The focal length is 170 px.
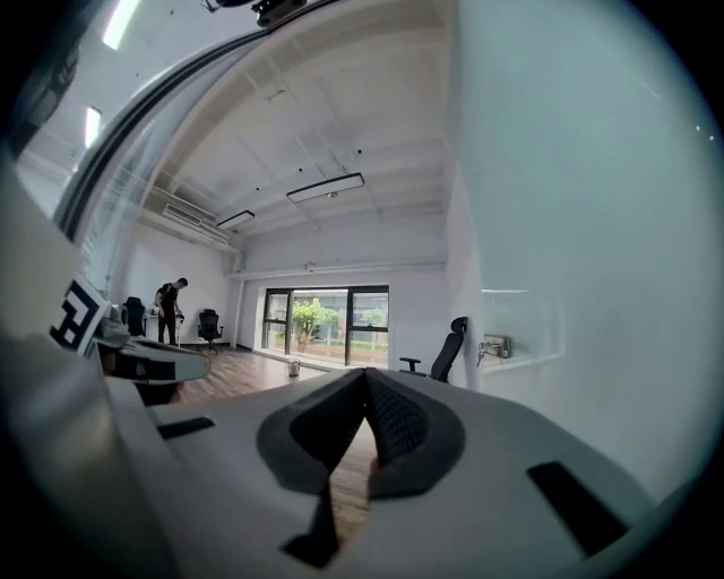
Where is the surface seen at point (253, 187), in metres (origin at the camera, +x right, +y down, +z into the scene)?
(-2.166, -1.962, 2.836)

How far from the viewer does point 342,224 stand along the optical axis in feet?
12.09

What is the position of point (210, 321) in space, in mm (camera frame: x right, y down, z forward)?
(-3942, 995, 3561)

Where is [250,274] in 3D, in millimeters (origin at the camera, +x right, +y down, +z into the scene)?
(-2911, -256, 4024)

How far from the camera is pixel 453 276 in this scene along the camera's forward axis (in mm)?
2206

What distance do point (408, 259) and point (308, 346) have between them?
310.0 cm

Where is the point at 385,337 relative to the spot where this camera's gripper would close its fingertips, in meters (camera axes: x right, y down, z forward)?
(0.496, 1.035, 3.228)

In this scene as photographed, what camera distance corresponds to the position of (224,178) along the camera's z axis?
2.47 meters

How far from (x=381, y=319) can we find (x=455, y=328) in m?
1.89

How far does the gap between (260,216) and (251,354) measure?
11.639 feet

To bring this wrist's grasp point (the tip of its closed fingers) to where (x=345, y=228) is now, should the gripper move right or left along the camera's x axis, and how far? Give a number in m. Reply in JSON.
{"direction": "left", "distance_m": 0.334}

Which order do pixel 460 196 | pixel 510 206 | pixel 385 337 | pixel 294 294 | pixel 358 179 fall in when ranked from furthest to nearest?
pixel 294 294 → pixel 385 337 → pixel 358 179 → pixel 460 196 → pixel 510 206

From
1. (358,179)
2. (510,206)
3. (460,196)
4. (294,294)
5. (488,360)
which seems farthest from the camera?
(294,294)

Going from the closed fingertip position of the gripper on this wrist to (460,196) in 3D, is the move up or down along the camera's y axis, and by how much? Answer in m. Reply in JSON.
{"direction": "up", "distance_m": 0.904}

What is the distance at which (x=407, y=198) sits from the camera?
118.25 inches

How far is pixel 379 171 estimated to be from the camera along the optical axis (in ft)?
7.46

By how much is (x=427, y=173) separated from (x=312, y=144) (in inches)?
71.90

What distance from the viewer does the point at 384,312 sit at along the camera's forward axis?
342.6 centimetres

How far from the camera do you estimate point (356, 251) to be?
3.43 metres

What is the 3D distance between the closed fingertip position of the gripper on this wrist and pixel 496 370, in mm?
711

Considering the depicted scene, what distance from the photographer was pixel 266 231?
445.7 cm

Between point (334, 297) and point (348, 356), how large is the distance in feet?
4.50

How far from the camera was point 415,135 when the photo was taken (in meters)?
1.81

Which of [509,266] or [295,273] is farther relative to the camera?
[295,273]

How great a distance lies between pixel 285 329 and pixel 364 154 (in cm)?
423.5

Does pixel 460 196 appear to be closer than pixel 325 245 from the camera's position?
Yes
